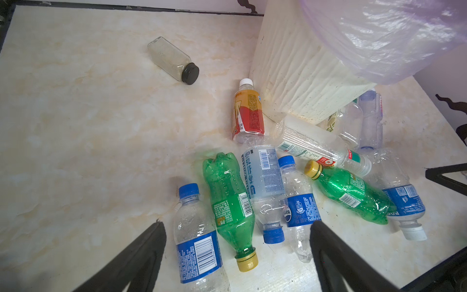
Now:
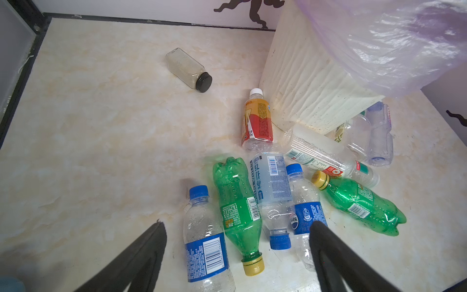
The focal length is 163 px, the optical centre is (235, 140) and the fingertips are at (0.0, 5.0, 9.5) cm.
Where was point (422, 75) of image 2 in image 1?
[416, 60]
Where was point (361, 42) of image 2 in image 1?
[353, 26]
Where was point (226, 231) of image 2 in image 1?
[219, 229]
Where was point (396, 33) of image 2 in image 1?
[391, 15]
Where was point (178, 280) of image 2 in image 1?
[172, 280]
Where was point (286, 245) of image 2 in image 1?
[279, 239]
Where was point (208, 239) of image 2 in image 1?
[199, 238]
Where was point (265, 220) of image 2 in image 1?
[258, 215]
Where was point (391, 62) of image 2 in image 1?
[385, 47]
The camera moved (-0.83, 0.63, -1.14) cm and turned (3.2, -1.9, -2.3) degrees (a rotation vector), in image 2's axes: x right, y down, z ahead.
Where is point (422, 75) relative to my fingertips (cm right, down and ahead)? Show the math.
Same point in image 1: (416, 60)
Lens distortion: small
Without the rotation = (416, 60) rotated by (-3.2, 1.9, 2.3) degrees = (427, 76)
Parallax in x = 427 - 422 = 5 px, too small to triangulate
Depth ~ 18.5 cm
Right of the camera ~ 21.3 cm
Down from the camera ~ -6.9 cm
Offset = (right, down, depth) - fingertips = (21.3, -6.9, 18.5) - (0.0, 5.0, 9.5) = (21.3, -11.9, 9.0) cm
Between the fingers? no
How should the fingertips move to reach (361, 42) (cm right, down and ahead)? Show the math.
Same point in image 1: (353, 26)
Lens distortion: small
Without the rotation = (353, 26) rotated by (-3.2, 1.9, 2.3) degrees = (361, 41)
Parallax in y = 41 - 42 = -1 px, too small to triangulate
Depth ~ 17.1 cm
Right of the camera ~ 13.2 cm
Down from the camera ~ -9.6 cm
Offset = (right, down, depth) - fingertips = (13.2, -9.6, 17.1) - (0.0, 5.0, 9.5) = (13.2, -14.6, 7.6) cm
Between the fingers? no
